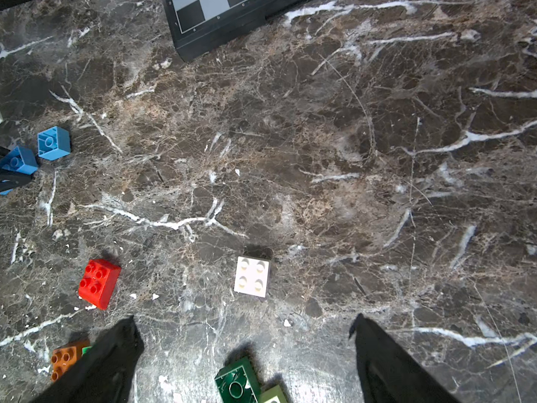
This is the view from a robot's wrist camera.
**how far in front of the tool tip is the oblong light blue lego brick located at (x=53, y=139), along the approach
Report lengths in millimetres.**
262 millimetres.

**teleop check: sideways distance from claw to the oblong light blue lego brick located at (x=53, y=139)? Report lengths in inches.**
Left by 10.1 inches.

